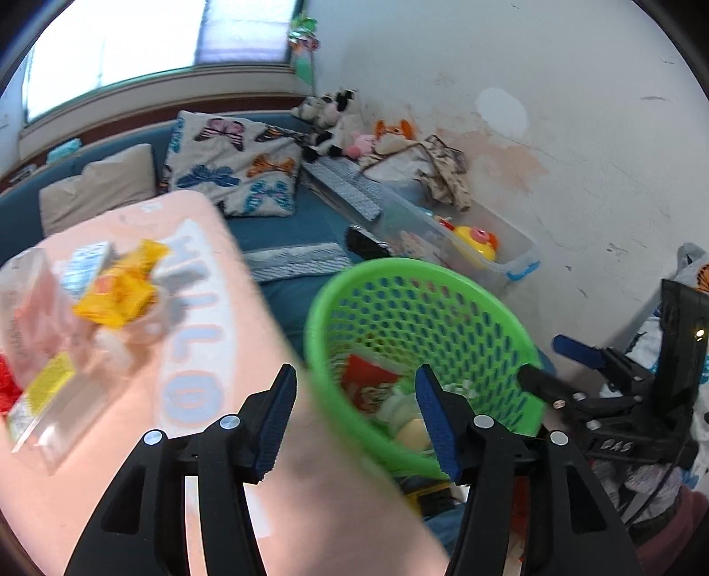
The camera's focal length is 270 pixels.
the red cup at x=370, y=383 depth beyond the yellow wrapper at x=120, y=287	15.5 cm
distance from camera to pixel x=382, y=312	38.6 cm
range to pixel x=344, y=524	14.4 cm
the red cup at x=370, y=383 to the yellow wrapper at x=120, y=287 straight line	29.7 cm
depth of pixel x=403, y=130	92.0 cm
pixel x=257, y=265 depth (from camera)	77.0 cm
pixel x=562, y=313 depth beyond pixel x=211, y=239	33.1 cm
